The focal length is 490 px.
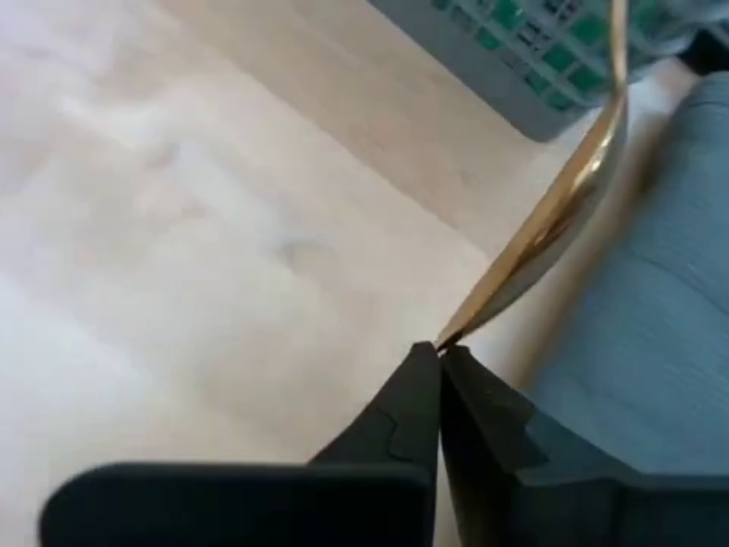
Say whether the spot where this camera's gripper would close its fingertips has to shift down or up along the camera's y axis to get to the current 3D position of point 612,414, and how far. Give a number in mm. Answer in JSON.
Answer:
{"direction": "down", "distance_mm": 26}

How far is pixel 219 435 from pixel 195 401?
0.012 m

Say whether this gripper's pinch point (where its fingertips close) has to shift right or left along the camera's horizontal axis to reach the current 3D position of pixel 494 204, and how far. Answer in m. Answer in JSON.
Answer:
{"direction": "right", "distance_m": 0.034}

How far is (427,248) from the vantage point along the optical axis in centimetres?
17.4

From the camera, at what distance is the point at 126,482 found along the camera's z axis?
0.114 ft

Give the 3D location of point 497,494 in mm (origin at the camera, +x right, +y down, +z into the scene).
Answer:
(18, 30, 66)

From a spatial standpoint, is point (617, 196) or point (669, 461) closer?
point (669, 461)

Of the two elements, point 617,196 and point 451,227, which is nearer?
point 451,227

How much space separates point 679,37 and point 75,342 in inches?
7.73

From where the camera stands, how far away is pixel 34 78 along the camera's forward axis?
155 mm

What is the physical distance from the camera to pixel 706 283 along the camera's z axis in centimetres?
17.0

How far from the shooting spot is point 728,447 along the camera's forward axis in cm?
15.8

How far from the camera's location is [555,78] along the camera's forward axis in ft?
0.557

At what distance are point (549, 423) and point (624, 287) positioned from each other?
0.119 meters

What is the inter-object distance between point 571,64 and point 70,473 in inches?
7.68

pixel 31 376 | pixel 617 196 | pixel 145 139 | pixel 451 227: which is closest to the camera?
pixel 31 376

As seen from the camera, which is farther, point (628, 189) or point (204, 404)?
point (628, 189)

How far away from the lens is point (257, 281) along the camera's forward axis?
156mm

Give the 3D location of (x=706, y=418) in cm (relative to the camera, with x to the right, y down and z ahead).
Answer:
(11.7, 4.9, 15.8)

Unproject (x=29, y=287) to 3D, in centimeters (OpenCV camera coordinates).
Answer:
(-9.3, 0.4, 14.0)

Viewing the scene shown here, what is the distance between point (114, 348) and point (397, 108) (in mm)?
126

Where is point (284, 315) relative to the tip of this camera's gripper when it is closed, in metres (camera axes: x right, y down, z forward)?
(-0.042, -0.006, 0.048)

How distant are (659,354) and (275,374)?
5.01 inches

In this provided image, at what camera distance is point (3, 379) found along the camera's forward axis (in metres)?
0.133

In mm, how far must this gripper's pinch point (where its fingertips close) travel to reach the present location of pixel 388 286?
61

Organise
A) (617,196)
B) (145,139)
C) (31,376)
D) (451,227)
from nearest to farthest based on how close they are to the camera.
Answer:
(31,376) < (145,139) < (451,227) < (617,196)

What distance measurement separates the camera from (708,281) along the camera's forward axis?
17.0 centimetres
